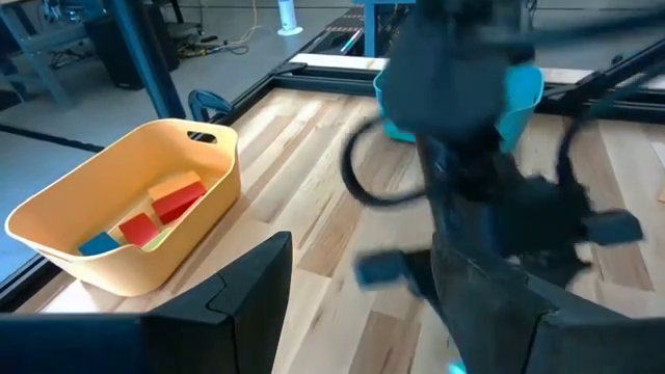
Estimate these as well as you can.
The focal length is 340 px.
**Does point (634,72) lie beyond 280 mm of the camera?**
Yes

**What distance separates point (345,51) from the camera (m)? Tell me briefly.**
Measured from the camera, point (345,51) is 1.701 m away.

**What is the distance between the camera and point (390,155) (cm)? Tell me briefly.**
In camera coordinates, point (390,155) has a depth of 46.0 cm.

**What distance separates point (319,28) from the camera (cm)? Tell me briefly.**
Relative to the camera, point (319,28) sits at a depth of 386.4 cm.

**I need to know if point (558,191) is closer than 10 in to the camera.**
Yes

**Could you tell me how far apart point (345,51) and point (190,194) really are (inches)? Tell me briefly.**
The distance from point (345,51) to point (190,194) is 58.8 in.

